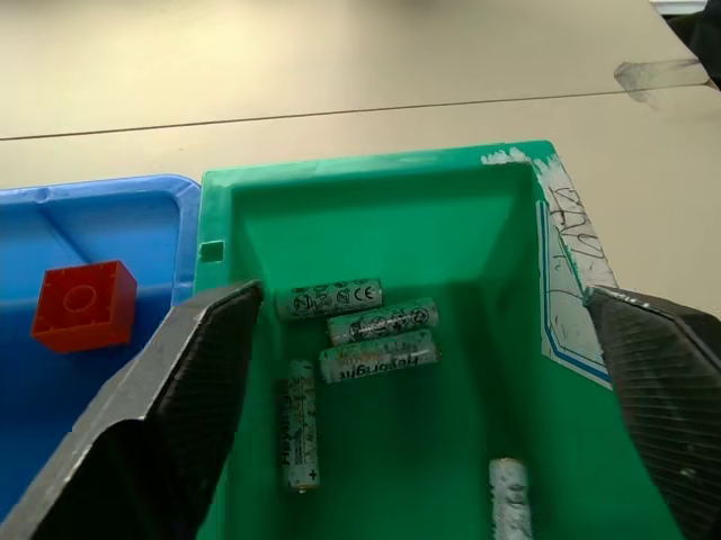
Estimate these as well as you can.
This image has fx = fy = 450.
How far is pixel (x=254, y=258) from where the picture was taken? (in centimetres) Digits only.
18.0
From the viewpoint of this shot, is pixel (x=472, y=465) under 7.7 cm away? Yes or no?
No
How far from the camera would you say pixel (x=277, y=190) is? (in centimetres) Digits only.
16.1
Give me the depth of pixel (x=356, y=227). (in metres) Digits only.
0.184
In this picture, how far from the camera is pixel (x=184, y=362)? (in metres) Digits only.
0.064
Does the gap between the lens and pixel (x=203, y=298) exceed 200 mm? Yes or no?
No
